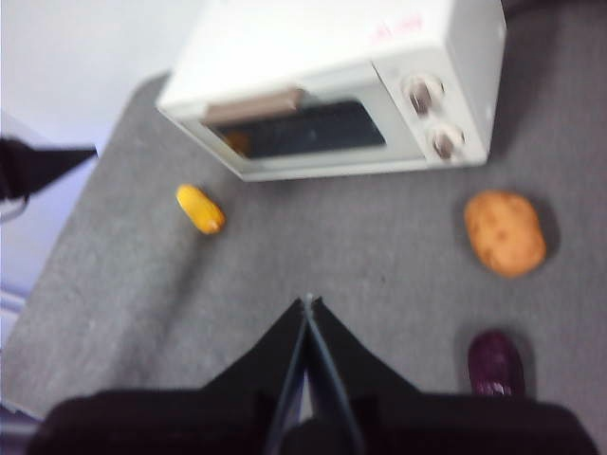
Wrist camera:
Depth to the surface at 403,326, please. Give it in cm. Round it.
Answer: 46 centimeters
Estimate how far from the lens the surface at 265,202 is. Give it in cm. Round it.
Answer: 65 centimeters
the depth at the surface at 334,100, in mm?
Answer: 431 millimeters
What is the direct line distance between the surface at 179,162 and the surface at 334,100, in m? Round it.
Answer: 0.48 meters
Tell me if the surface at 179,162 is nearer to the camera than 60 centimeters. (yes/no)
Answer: no
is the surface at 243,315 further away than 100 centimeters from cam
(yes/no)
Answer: no
